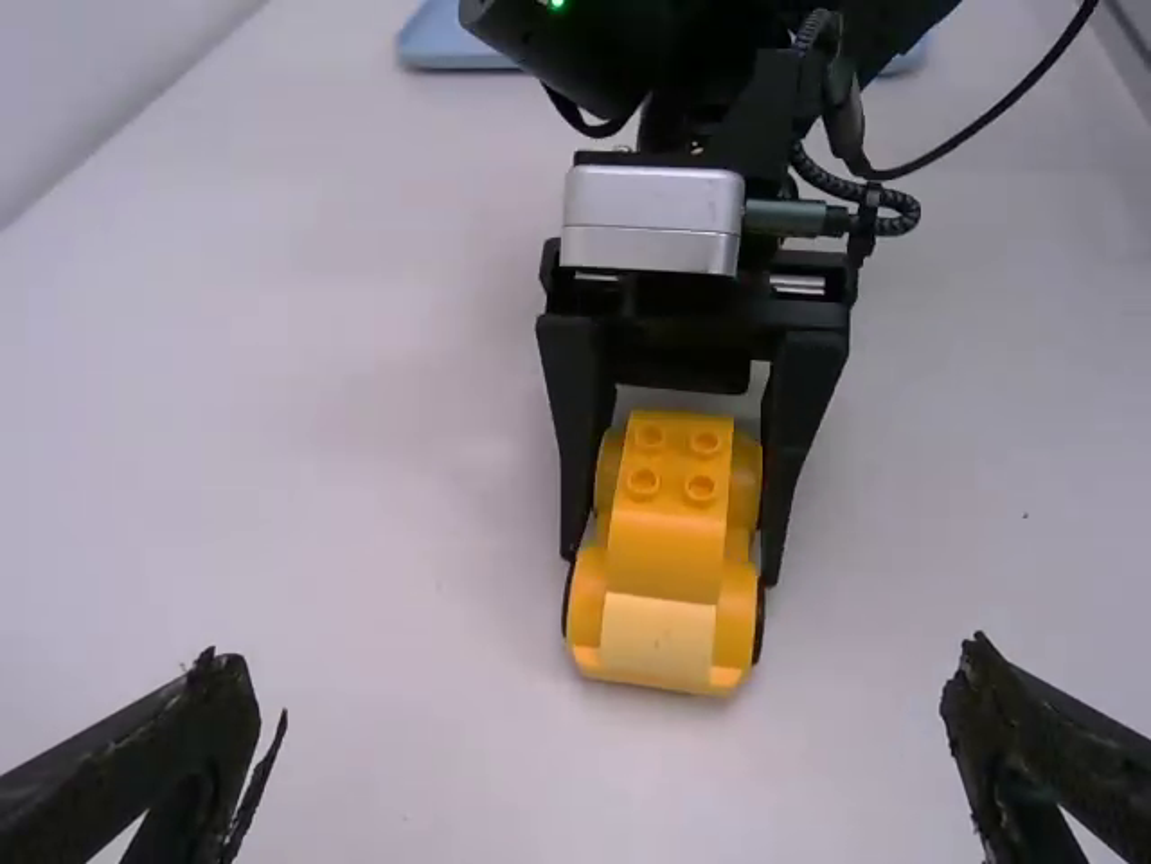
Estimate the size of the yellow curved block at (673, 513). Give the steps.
True span ~ 8.3 cm
Endpoints: (654, 686), (684, 414)
Span in the image = sqrt((684 - 654)**2 + (686 - 414)**2) = 274 px
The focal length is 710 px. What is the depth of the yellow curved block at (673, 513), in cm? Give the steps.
Depth = focal length * true span / span in the image = 710 * 8.3 / 274 = 21.5 cm
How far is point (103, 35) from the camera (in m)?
0.511
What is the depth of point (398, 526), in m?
0.268
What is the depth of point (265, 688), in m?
0.231
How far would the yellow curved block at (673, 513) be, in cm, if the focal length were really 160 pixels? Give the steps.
Depth = focal length * true span / span in the image = 160 * 8.3 / 274 = 4.8 cm
